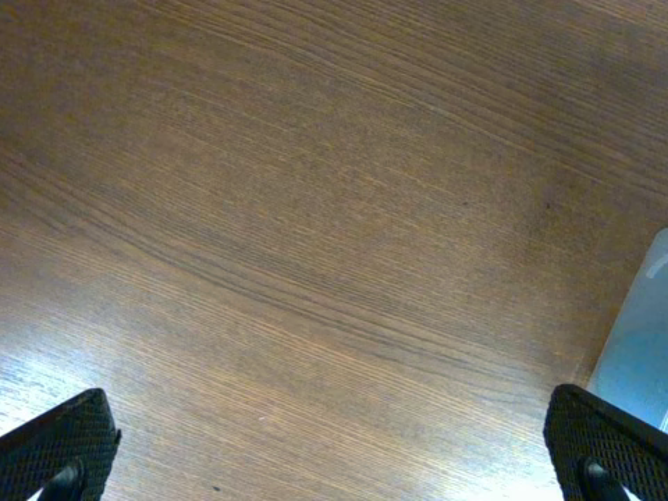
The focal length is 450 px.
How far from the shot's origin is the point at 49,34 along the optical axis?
311 millimetres

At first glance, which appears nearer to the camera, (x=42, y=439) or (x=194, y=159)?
(x=42, y=439)

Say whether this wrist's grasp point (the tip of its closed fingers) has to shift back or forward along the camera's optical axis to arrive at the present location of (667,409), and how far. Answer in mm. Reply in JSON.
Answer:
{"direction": "forward", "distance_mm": 120}

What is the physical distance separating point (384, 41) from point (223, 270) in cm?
19.1

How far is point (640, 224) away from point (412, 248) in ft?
0.509

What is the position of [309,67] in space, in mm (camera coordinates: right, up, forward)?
(-17, 124, 305)

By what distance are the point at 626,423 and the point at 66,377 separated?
1.175 ft

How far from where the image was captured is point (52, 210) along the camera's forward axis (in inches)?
12.57

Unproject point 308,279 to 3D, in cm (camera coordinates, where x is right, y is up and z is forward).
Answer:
(-1.8, -2.0, 31.6)

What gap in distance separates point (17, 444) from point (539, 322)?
30.9 cm

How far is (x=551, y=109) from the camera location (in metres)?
0.301

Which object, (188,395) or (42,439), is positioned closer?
(42,439)

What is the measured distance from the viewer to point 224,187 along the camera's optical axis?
1.028 ft

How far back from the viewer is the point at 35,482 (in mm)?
71

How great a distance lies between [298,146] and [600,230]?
21.3 centimetres

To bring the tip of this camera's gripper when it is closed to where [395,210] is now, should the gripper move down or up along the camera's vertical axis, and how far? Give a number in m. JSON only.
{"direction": "up", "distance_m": 0.061}

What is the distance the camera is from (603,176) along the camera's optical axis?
30.3cm

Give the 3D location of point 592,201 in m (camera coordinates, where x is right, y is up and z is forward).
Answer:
(0.175, 0.034, 0.304)

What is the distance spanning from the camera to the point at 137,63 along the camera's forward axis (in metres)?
0.310

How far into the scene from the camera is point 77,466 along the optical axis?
0.082m

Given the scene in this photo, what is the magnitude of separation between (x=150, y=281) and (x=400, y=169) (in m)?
0.192

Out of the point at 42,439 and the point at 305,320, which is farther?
the point at 305,320

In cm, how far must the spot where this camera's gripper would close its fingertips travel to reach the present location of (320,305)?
22.2

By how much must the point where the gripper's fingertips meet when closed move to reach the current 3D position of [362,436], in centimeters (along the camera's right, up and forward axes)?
(2.1, -9.9, 22.7)

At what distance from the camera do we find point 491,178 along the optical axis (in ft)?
1.003
